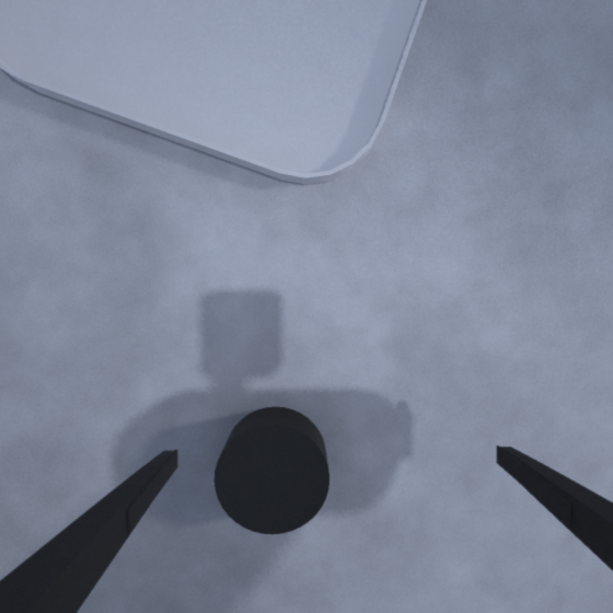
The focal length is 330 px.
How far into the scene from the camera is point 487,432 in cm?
18.5

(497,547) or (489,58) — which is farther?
(497,547)

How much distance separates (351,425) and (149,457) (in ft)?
0.373

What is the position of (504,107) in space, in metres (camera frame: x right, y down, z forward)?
(0.102, -0.103, 0.170)

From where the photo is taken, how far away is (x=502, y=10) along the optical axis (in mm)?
166

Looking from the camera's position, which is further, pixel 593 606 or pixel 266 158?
pixel 593 606

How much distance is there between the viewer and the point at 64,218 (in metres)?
0.171

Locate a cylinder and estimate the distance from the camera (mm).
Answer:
(273,471), 161 mm

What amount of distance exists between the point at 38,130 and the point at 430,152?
20.1cm

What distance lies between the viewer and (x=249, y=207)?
0.565 feet

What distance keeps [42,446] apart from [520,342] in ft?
0.882

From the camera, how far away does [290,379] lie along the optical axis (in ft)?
0.591

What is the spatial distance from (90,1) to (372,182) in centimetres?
16.3

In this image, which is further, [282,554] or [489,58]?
[282,554]

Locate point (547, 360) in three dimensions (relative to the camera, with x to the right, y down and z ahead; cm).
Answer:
(13.3, 3.0, 18.2)

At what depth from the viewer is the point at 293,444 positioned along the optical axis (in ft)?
0.525

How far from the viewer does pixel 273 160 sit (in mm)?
167

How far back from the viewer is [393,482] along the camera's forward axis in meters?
0.186
